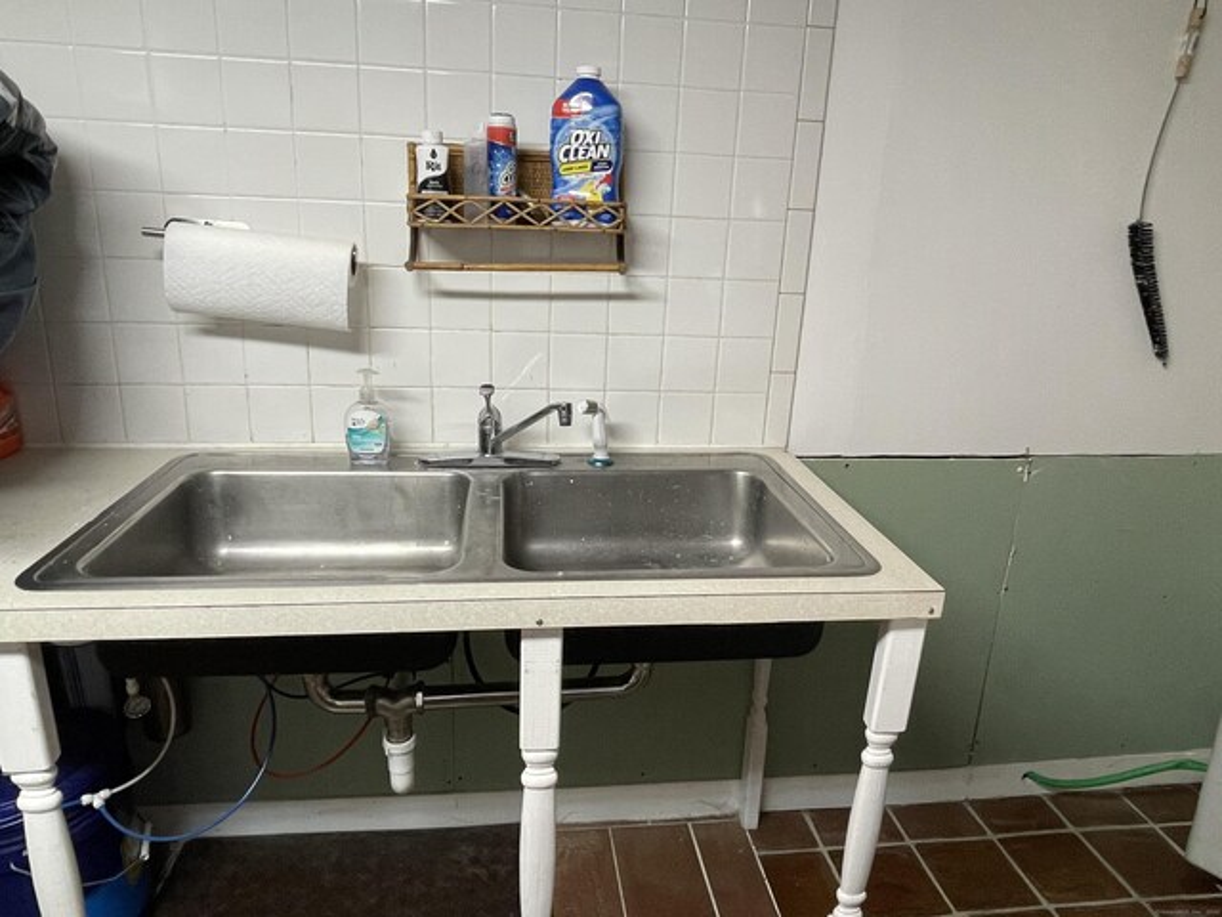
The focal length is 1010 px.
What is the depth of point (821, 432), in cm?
181.7
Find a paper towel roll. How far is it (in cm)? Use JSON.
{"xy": [256, 276], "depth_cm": 154.4}
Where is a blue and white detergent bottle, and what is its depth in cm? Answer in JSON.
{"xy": [587, 144], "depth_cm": 152.3}
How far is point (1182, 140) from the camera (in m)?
1.755
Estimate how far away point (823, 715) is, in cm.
199.2
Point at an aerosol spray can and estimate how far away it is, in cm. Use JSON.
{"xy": [503, 161], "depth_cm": 152.0}
